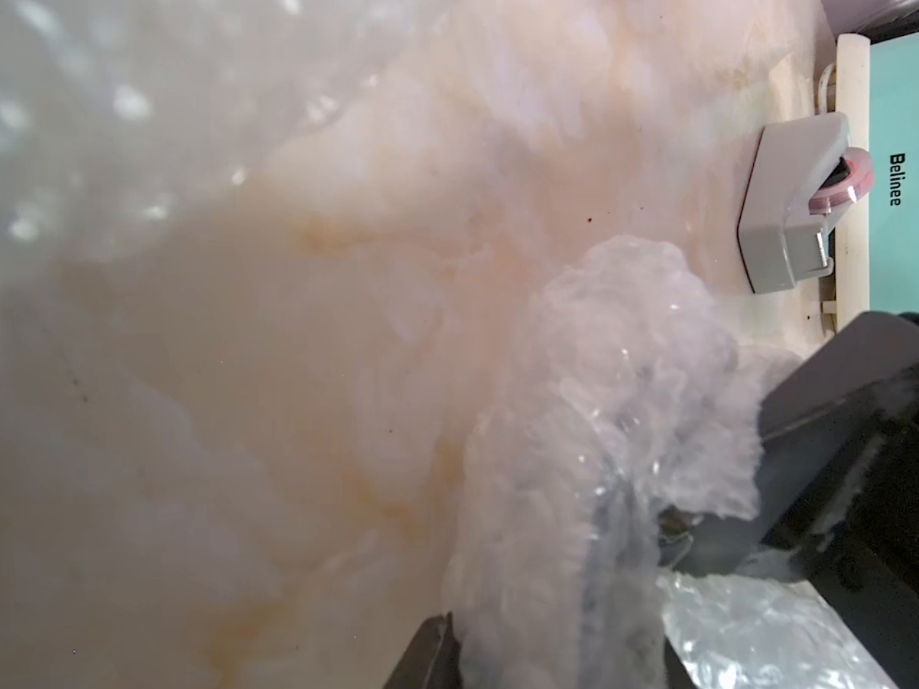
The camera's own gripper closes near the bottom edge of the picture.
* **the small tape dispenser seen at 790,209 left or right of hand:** right
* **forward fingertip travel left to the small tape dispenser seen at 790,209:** 0.24 m
